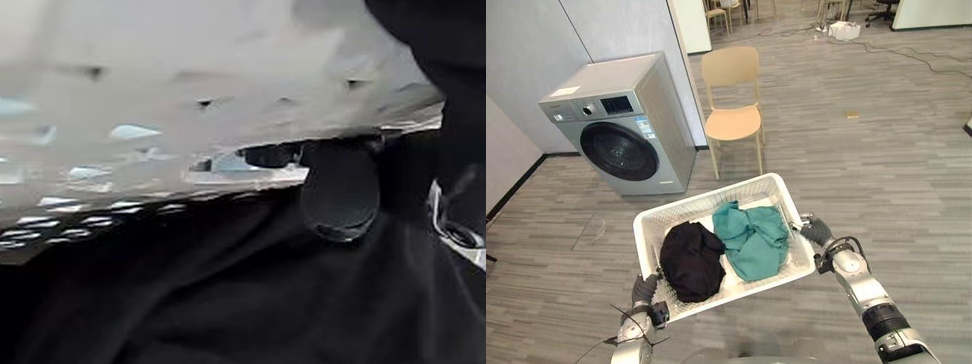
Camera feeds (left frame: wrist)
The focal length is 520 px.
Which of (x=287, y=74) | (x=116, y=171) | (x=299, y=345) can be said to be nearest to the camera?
(x=287, y=74)

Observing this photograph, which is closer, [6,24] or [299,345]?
[6,24]

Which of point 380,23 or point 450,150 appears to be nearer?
point 380,23

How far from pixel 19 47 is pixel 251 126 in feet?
0.146

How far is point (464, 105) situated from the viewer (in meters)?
0.068

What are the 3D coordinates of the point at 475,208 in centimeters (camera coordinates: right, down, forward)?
(4.2, 0.5, 9.1)

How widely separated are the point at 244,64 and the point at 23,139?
0.034 m

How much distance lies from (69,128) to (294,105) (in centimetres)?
3.5

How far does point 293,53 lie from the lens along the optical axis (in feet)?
0.226

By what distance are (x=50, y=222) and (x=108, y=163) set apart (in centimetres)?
4.6

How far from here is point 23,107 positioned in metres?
0.067

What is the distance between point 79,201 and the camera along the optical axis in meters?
0.120

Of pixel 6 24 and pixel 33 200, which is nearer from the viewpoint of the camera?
pixel 6 24

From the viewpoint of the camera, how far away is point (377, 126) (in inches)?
4.29

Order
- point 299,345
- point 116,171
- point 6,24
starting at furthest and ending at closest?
1. point 299,345
2. point 116,171
3. point 6,24

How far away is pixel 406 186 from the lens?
0.121 meters

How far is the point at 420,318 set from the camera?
5.76 inches

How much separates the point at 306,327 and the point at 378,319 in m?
0.021

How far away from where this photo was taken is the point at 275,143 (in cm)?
10.6

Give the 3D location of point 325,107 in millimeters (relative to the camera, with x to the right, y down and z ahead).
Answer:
(15, -13, 90)

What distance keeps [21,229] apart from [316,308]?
76mm

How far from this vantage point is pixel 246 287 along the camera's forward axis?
13.8 centimetres

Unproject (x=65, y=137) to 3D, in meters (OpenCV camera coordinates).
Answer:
(-0.026, -0.007, 0.082)
